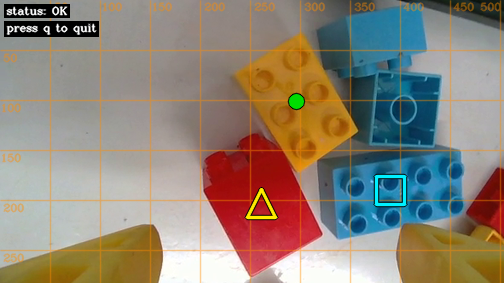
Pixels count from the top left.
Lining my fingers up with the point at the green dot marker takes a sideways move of 0.7 centimeters right.
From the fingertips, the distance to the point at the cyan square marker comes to 6.8 centimeters.
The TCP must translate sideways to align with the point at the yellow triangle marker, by 0.6 centimeters left.
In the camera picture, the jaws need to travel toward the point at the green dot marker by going up.
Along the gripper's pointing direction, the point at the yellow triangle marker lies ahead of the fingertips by 2.7 centimeters.
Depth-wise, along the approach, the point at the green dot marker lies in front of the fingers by 5.4 centimeters.
